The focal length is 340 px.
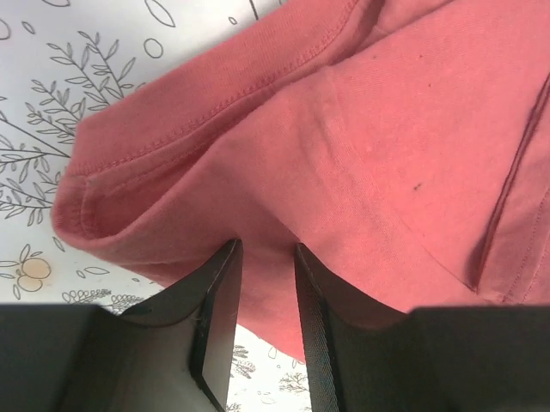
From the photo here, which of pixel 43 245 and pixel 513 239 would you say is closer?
pixel 43 245

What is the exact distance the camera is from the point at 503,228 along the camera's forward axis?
0.175 metres

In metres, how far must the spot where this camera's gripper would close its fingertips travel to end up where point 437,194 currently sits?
0.087

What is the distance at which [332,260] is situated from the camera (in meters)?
0.160

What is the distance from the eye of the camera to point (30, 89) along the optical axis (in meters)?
0.109

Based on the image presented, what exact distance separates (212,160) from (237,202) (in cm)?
2.0

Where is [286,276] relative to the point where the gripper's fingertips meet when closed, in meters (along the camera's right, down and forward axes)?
(0.010, 0.013, 0.005)

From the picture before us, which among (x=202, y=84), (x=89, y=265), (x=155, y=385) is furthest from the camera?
(x=89, y=265)

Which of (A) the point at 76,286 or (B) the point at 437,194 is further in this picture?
(B) the point at 437,194

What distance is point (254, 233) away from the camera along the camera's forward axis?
0.141m

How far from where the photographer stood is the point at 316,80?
0.118 m

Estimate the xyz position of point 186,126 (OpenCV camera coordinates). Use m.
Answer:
(-0.029, -0.029, 0.120)

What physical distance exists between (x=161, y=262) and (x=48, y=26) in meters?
0.088

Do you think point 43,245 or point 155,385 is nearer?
point 155,385

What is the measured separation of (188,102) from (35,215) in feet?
0.235

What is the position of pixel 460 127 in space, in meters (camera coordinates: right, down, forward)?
(0.085, -0.036, 0.148)

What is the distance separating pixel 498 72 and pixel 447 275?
10.5 centimetres

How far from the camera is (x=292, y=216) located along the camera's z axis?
14.1 centimetres

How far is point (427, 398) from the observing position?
0.099 feet

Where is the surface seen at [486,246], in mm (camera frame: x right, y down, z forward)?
(119, 21, 182)

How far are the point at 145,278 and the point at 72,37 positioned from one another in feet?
0.313

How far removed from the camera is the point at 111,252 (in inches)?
4.74

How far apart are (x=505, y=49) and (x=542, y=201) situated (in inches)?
3.07

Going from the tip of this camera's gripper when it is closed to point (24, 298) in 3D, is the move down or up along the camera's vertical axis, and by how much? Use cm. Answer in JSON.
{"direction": "down", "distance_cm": 1.9}

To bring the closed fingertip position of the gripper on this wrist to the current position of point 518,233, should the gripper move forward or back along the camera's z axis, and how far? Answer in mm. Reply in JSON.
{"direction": "forward", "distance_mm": 24}

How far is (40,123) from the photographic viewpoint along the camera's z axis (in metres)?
0.114

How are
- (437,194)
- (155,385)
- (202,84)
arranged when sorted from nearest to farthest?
(155,385), (202,84), (437,194)
